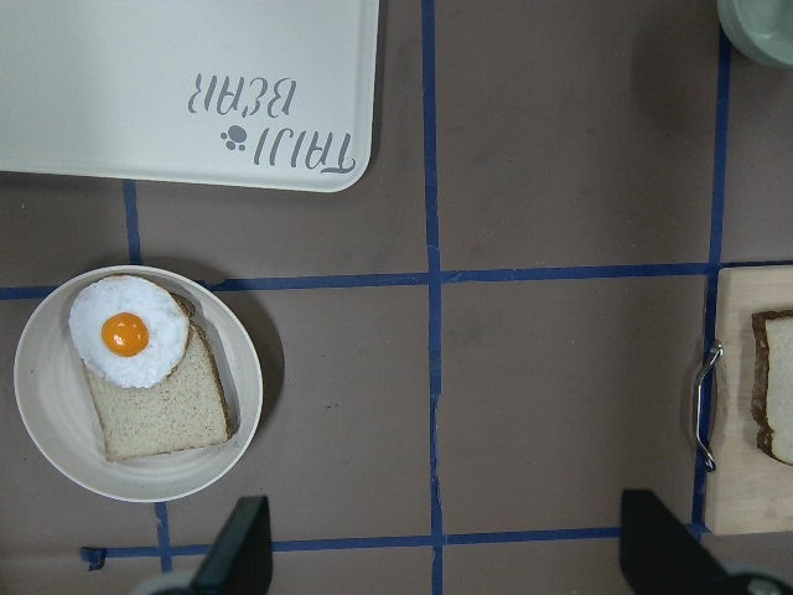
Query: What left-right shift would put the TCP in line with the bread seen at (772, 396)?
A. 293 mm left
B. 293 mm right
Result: B
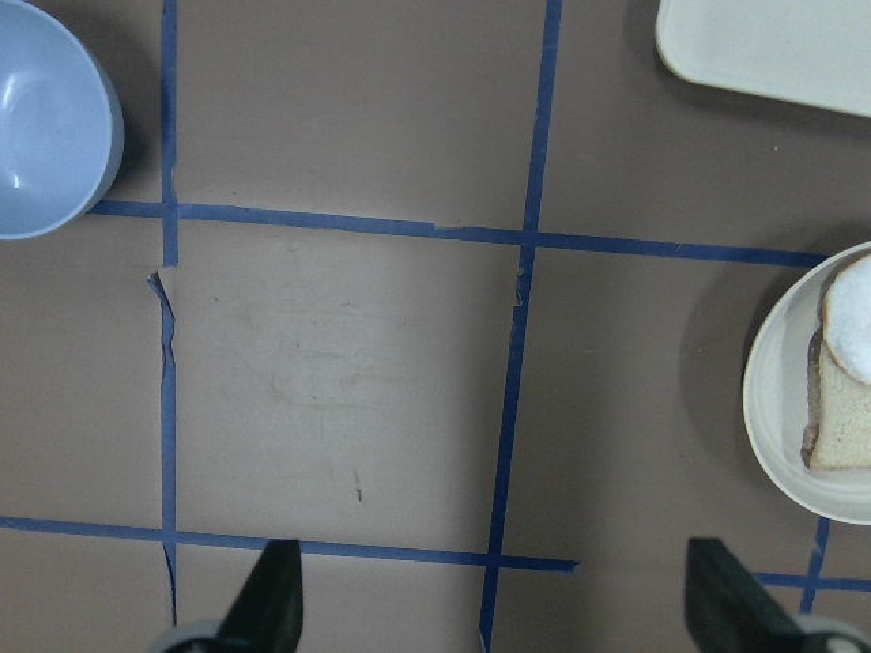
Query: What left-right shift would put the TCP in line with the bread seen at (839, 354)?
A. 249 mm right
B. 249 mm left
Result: A
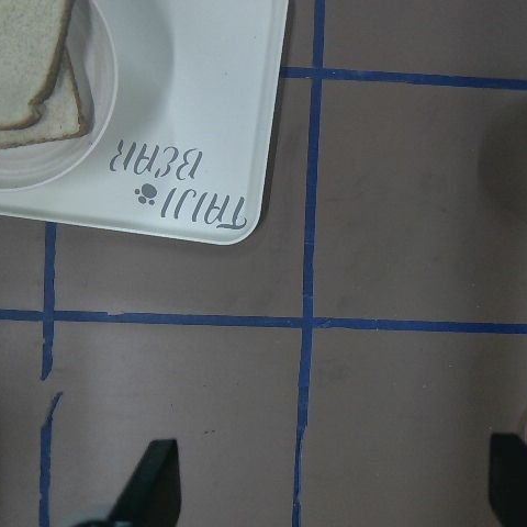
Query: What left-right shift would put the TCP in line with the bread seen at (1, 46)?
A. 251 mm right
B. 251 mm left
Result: B
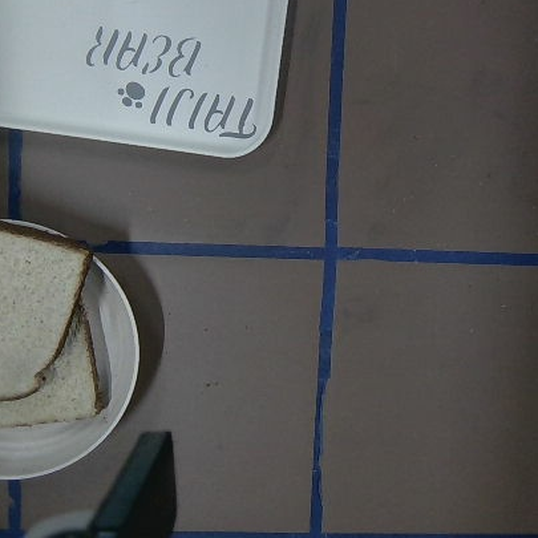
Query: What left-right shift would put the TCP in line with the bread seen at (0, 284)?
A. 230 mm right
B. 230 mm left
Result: B
